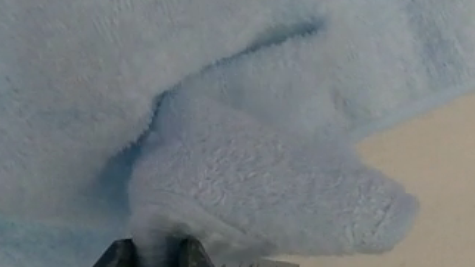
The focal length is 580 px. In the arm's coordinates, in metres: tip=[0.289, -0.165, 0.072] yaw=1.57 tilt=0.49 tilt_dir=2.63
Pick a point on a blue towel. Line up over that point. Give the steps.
Blue towel: pixel (133, 16)
Going straight down, the gripper lands at: (159, 245)
Error right in the picture ≈ 0.003 m
Error up in the picture ≈ 0.049 m
Picture right, in the arm's axes = (cos(yaw), sin(yaw)) = (cos(1.57), sin(1.57)) = (0.001, 1.000)
Picture up, in the arm's axes = (-sin(yaw), cos(yaw)) = (-1.000, 0.001)
Move = error right × picture right + error up × picture up = 0.003 × (0.001, 1.000) + 0.049 × (-1.000, 0.001) = (-0.049, 0.003) m
Goal = tip + move = (0.289, -0.165) + (-0.049, 0.003) = (0.240, -0.162) m
Length of the move = √((-0.049)² + 0.003²) = 0.049 m
Lined up before moving (within 0.02 m)? 0.049 ≥ 0.02, so no
